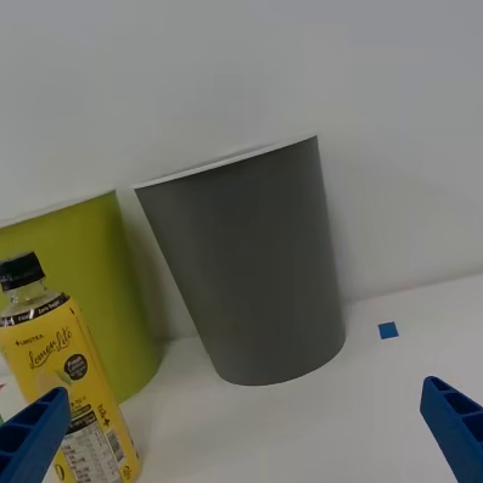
**Question:** Relative to the camera, where is the yellow bottle? Axes are x forward, y right, z up; units are inches.
**Answer:** (14.3, -4.8, -4.1)

